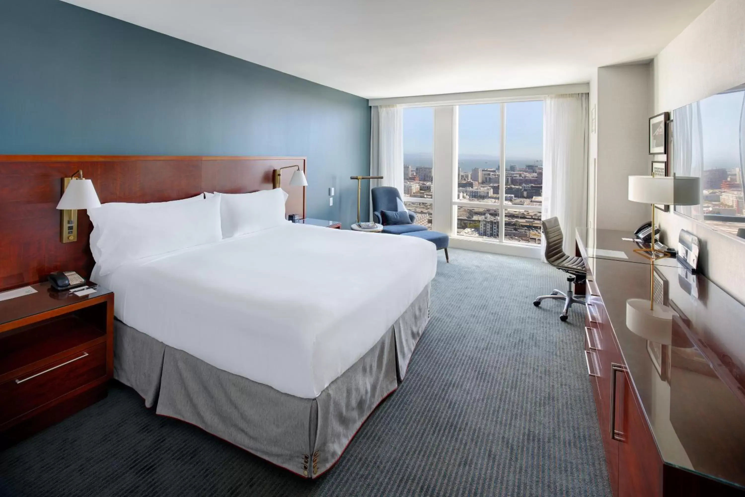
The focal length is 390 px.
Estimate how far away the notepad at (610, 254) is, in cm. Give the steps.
Opposite edges: (593, 253), (628, 257)
Physical span parallel to the image plane ≈ 26.9 cm
Span in the image = √((628 − 593)² + (257 − 253)²) = 35 px
Distance = focal length × physical span / span in the image = 390 × 26.9 / 35 = 299.7 cm
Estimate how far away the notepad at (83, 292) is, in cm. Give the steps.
Opposite edges: (75, 294), (95, 289)
Physical span parallel to the image plane ≈ 12.8 cm
Span in the image = √((95 − 75)² + (294 − 289)²) = 21 px
Distance = focal length × physical span / span in the image = 390 × 12.8 / 21 = 237.7 cm
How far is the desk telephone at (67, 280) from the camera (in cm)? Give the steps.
Opposite edges: (50, 284), (83, 278)
Physical span parallel to the image plane ≈ 20.9 cm
Span in the image = √((83 − 50)² + (284 − 278)²) = 34 px
Distance = focal length × physical span / span in the image = 390 × 20.9 / 34 = 239.7 cm
